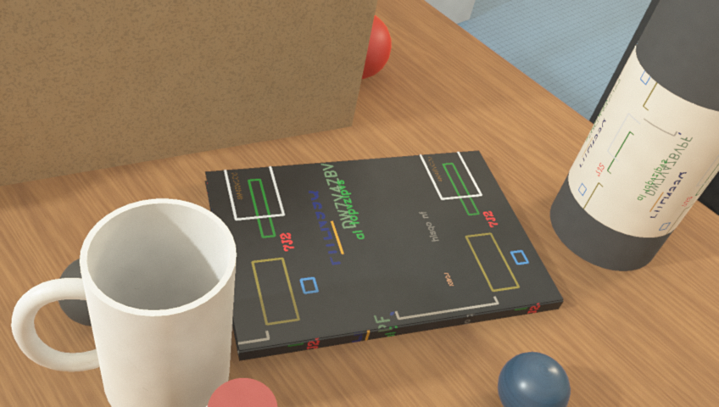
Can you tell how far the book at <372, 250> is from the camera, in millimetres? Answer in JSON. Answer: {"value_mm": 488}
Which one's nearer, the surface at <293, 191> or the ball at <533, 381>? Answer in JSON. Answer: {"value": "ball at <533, 381>"}
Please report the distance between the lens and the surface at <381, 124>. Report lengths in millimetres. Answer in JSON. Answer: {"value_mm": 603}
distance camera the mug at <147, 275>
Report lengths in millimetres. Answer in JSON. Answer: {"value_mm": 391}
